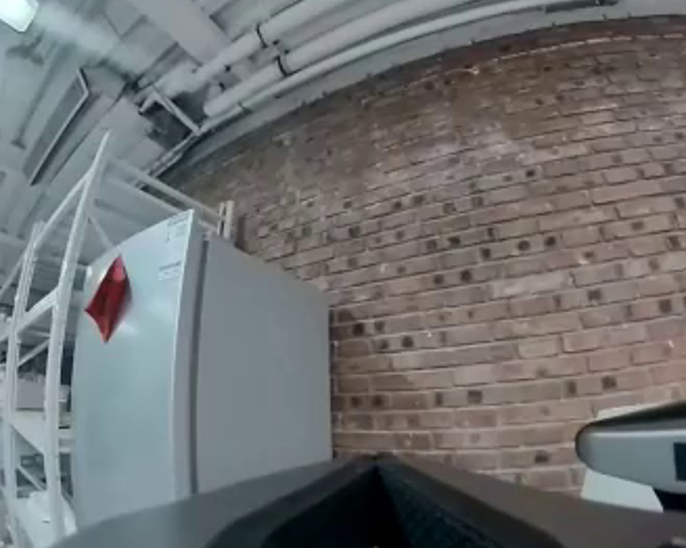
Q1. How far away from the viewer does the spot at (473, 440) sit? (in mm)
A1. 747 mm

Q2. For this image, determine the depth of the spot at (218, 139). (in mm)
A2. 1863 mm

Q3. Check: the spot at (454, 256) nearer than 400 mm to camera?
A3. nope

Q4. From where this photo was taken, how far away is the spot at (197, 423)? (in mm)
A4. 508 mm

